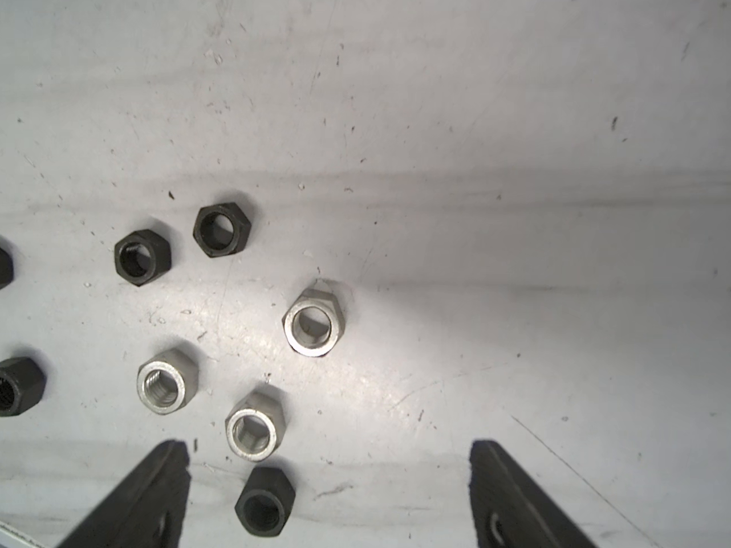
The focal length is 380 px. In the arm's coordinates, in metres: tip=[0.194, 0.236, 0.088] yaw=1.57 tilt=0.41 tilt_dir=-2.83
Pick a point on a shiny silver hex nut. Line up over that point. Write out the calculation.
Shiny silver hex nut: pixel (166, 375)
Where the gripper would land: (352, 355)
Gap right in the image ≈ -0.087 m
Gap up in the image ≈ -0.014 m
Image right, in the arm's axes = (cos(yaw), sin(yaw)) = (cos(1.57), sin(1.57)) = (0.001, 1.000)
Image up, in the arm's axes = (-sin(yaw), cos(yaw)) = (-1.000, 0.001)
Move = gap right × image right + gap up × image up = -0.087 × (0.001, 1.000) + (-0.014) × (-1.000, 0.001) = (0.014, -0.087) m
New position = tip + move = (0.194, 0.236) + (0.014, -0.087) = (0.208, 0.149) m
Distance to move = √(0.014² + (-0.087)²) = 0.088 m
Lined up already (within 0.02 m)? 0.088 ≥ 0.02, so no
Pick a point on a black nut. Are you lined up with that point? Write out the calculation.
Black nut: pixel (14, 381)
Where the gripper would land: (352, 355)
Gap right in the image ≈ -0.156 m
Gap up in the image ≈ -0.017 m
Image right, in the arm's axes = (cos(yaw), sin(yaw)) = (cos(1.57), sin(1.57)) = (0.001, 1.000)
Image up, in the arm's axes = (-sin(yaw), cos(yaw)) = (-1.000, 0.001)
Move = gap right × image right + gap up × image up = -0.156 × (0.001, 1.000) + (-0.017) × (-1.000, 0.001) = (0.017, -0.156) m
New position = tip + move = (0.194, 0.236) + (0.017, -0.156) = (0.211, 0.080) m
Distance to move = √(0.017² + (-0.156)²) = 0.157 m
Lined up (within 0.02 m)? 0.157 ≥ 0.02, so no
